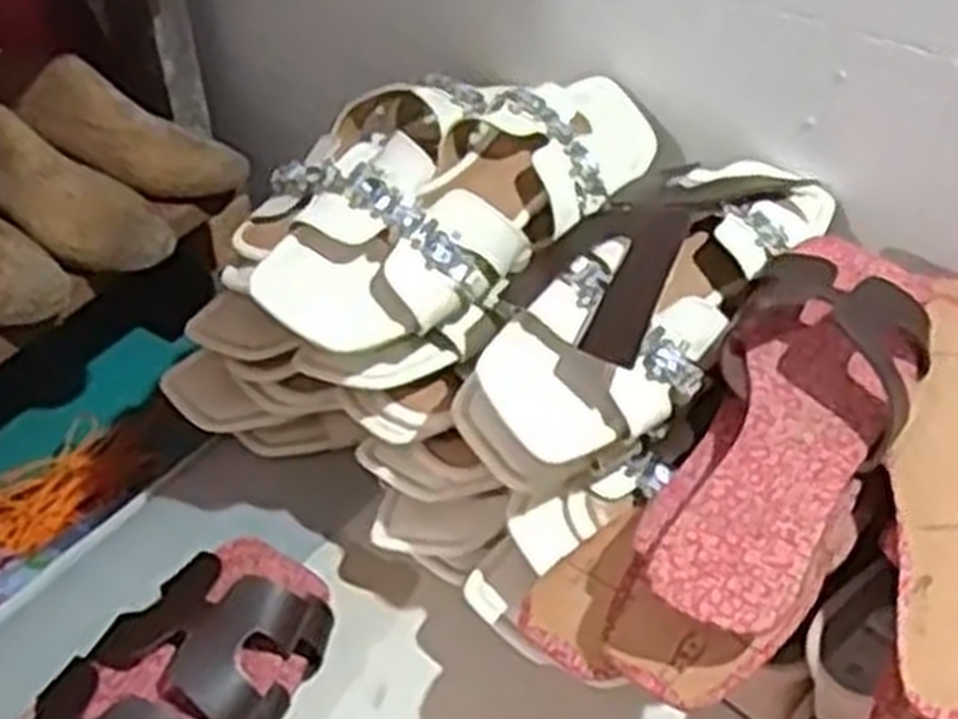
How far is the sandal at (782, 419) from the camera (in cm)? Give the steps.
Endpoints: (879, 256), (688, 617)
Actual size ≈ 18.4 cm
Size in the image = √((879 − 688)² + (617 − 256)²) = 408 px
Focal length ≈ 1190 px
Depth = focal length × actual size / size in the image = 1190 × 18.4 / 408 = 53.7 cm
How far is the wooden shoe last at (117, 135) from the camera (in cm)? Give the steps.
Endpoints: (39, 71), (240, 191)
Actual size ≈ 17.5 cm
Size in the image = √((240 − 39)² + (191 − 71)²) = 234 px
Depth = focal length × actual size / size in the image = 1190 × 17.5 / 234 = 89.0 cm
